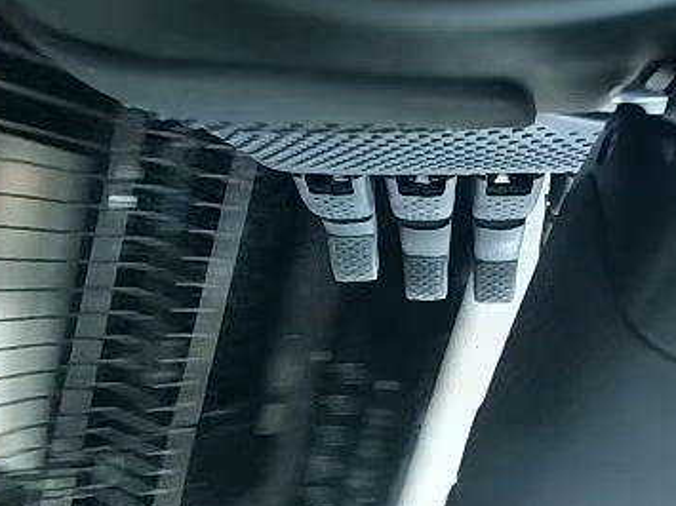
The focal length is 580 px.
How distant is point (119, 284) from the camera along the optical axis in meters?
0.47

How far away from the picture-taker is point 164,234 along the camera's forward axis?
45.5 centimetres

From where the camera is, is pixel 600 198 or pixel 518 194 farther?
pixel 518 194

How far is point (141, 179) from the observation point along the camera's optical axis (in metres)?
0.46

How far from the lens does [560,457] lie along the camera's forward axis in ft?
0.19

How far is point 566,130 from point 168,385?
1.392ft

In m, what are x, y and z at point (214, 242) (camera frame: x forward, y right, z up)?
(0.440, -0.084, 0.006)

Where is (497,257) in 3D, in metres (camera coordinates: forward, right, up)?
(0.172, 0.049, -0.001)

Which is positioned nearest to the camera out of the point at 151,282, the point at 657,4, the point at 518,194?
the point at 657,4

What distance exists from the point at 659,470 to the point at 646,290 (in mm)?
21

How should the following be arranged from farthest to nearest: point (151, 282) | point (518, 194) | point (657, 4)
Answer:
point (151, 282)
point (518, 194)
point (657, 4)

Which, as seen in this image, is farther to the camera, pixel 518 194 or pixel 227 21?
pixel 518 194

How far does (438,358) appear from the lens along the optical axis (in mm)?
358

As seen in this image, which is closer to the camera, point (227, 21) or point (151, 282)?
point (227, 21)

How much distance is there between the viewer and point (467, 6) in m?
0.05

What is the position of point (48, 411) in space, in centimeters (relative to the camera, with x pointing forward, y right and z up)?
(50.0, -21.8, -12.5)

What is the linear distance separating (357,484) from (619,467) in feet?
1.18

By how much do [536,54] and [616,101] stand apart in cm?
1.3

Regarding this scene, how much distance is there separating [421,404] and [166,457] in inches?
8.36

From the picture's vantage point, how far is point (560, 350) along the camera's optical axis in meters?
0.06

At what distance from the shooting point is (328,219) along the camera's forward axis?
17.2 centimetres

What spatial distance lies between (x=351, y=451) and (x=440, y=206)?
0.28 meters

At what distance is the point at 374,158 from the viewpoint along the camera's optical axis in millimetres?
101
